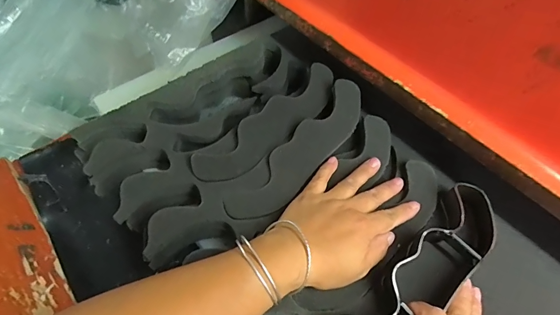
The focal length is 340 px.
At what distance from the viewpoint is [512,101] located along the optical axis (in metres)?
0.317

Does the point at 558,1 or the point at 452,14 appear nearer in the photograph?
the point at 558,1

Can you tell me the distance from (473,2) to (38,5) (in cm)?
58.4

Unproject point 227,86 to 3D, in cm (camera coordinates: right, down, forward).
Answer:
(-7.6, -10.4, 49.4)

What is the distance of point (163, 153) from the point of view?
40.0 centimetres

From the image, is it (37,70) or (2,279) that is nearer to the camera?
(2,279)

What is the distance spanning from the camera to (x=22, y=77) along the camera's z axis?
59.9 cm

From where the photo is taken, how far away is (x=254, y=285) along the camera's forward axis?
0.881ft

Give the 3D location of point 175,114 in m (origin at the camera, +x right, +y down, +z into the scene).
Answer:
(-0.135, -0.056, 0.438)

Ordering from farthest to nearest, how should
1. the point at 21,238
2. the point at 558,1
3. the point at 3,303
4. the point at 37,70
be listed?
the point at 37,70
the point at 21,238
the point at 3,303
the point at 558,1

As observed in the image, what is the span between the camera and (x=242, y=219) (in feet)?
1.172

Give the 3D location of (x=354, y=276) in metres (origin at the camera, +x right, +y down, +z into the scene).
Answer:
(0.069, 0.109, 0.312)

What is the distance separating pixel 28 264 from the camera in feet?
1.261

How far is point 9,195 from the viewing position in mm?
411

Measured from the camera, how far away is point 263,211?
1.188ft

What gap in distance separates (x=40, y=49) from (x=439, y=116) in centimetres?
64.5

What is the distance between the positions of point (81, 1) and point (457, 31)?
1.876ft

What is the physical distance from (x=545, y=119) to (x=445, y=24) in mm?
125

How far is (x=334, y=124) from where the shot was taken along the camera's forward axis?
39.9 cm

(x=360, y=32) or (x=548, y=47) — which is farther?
(x=360, y=32)

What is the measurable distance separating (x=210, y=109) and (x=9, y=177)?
27.0 cm

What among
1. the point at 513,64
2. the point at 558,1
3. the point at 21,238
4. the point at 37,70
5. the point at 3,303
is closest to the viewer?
the point at 558,1

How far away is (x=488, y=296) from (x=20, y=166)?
0.586 m
